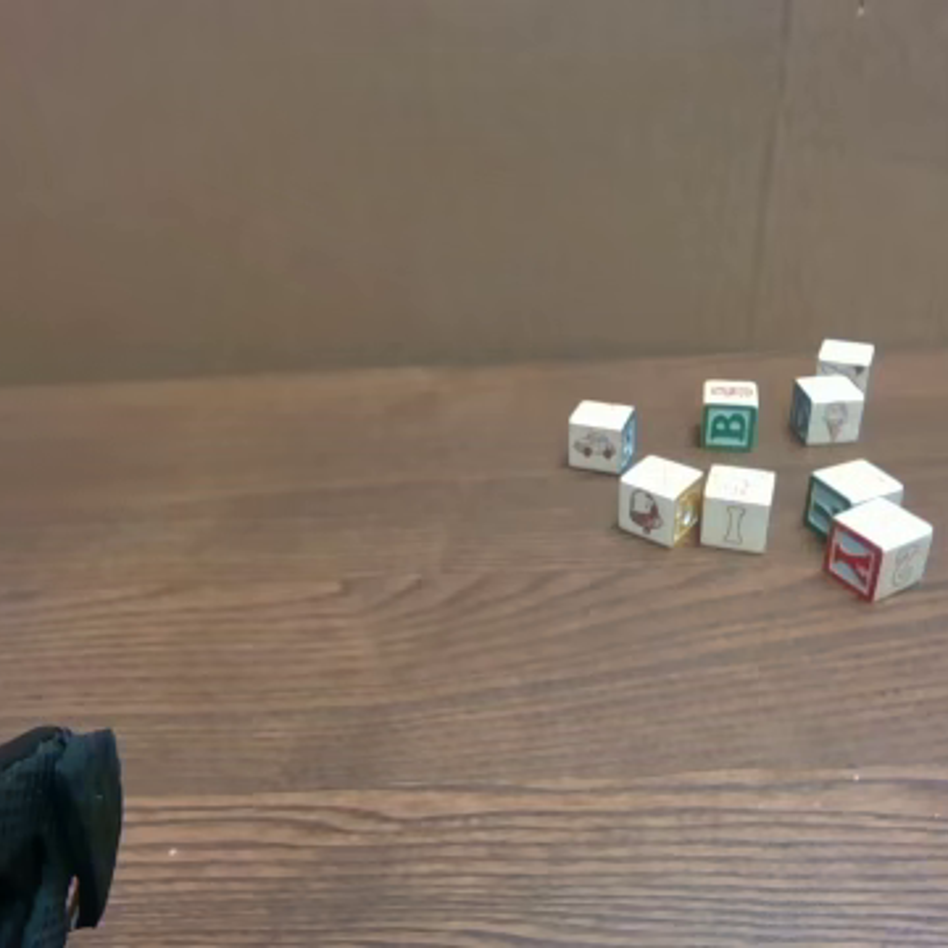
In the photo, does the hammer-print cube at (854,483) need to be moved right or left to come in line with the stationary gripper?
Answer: left
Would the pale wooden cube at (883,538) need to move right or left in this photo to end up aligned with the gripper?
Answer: left
